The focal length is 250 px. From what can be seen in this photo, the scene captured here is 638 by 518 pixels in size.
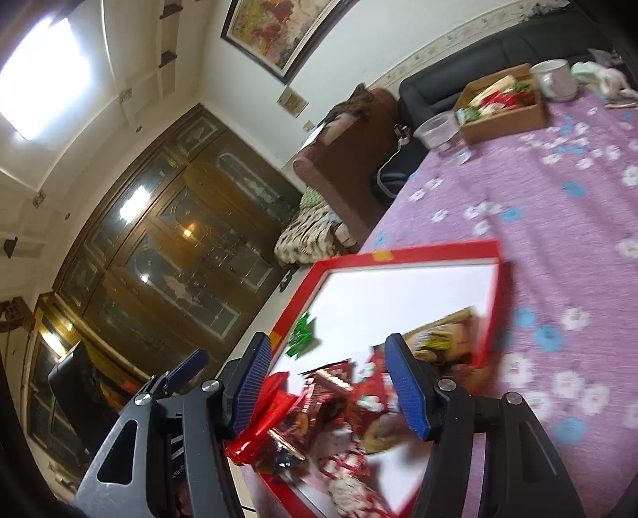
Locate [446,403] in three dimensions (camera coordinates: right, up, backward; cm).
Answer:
(3.9, -4.1, -6.4)

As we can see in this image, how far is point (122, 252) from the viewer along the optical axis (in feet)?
7.378

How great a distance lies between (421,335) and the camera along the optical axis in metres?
0.154

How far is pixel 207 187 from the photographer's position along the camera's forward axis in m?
2.757

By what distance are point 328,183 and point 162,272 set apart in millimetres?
2411

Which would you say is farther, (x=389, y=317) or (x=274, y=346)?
(x=274, y=346)

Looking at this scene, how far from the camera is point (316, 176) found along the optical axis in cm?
125.1

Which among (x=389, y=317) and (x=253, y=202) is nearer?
(x=389, y=317)

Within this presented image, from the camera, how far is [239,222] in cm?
299.1

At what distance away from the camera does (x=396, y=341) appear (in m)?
0.103

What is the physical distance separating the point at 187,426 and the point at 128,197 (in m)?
3.425

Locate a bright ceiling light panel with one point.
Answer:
(43,75)

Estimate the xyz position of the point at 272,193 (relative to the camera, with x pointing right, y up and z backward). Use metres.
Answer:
(-0.717, 1.120, -3.202)

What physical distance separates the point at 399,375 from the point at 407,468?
9.8cm

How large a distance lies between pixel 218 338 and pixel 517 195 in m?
3.239

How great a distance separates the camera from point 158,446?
4.8 centimetres

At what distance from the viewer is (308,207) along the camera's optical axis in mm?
2723

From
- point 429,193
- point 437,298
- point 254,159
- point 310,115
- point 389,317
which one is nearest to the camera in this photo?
point 437,298
